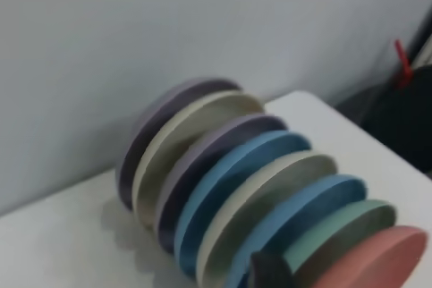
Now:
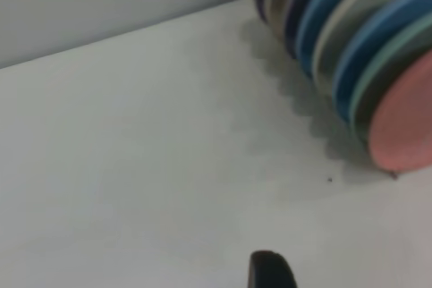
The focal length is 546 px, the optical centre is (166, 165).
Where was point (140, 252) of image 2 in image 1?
out of view
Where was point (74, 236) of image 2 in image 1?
out of view
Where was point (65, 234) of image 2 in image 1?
out of view
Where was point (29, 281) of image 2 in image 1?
out of view
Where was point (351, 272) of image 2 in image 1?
out of view
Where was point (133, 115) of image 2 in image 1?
out of view
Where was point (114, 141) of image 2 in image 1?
out of view
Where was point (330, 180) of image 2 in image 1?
out of view
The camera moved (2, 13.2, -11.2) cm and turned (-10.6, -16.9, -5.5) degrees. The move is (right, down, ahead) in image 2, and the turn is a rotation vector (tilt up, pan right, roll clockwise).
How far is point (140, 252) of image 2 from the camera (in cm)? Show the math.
Match in image 1: out of view, so can't triangulate
Estimated depth ≈ 59.4 cm
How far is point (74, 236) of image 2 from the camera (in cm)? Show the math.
Match in image 1: out of view, so can't triangulate
Estimated depth ≈ 60.3 cm
